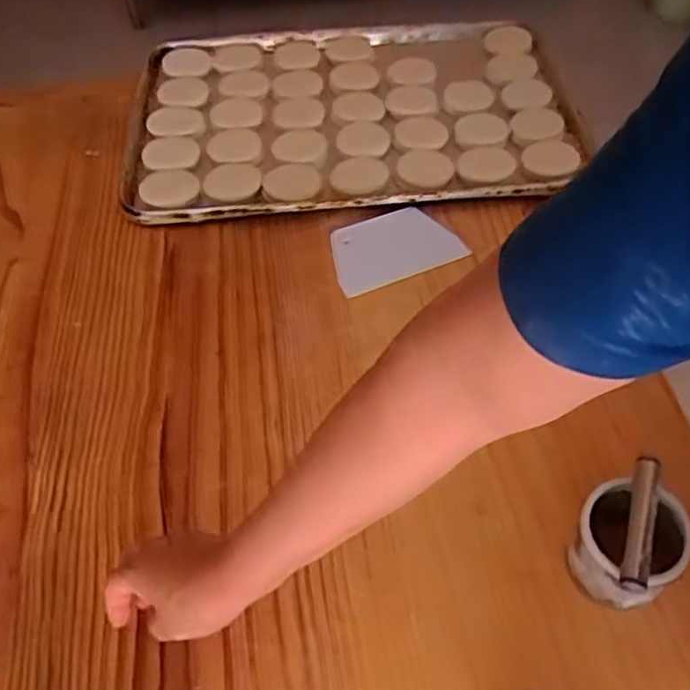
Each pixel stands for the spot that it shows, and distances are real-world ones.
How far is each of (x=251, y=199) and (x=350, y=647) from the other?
54.9cm

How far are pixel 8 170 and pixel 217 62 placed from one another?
0.348m

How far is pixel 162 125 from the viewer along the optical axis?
3.232 ft

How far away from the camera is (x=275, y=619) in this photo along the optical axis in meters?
0.586

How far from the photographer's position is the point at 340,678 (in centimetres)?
56.6

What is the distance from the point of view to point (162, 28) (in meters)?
2.137

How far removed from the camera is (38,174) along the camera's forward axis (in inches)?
37.48

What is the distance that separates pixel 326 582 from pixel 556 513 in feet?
0.697

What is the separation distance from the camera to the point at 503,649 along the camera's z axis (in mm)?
579

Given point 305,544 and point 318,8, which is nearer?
point 305,544

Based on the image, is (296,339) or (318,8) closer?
(296,339)

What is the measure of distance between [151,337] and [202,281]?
9.7cm

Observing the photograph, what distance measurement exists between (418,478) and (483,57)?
80.2 cm

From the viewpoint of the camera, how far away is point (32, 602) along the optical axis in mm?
622

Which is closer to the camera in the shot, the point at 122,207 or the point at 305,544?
the point at 305,544

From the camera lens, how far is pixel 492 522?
62.7 centimetres

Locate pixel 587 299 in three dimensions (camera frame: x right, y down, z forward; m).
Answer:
(0.107, -0.020, 0.306)

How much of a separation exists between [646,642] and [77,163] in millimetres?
877

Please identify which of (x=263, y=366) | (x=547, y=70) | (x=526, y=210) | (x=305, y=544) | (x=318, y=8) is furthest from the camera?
(x=318, y=8)

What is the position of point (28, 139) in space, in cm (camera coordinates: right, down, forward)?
(-43.9, -28.5, 97.9)

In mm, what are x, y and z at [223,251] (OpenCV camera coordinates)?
(-152, -117, 878)

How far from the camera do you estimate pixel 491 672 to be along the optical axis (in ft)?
1.865

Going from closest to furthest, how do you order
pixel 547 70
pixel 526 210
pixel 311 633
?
pixel 311 633 → pixel 526 210 → pixel 547 70
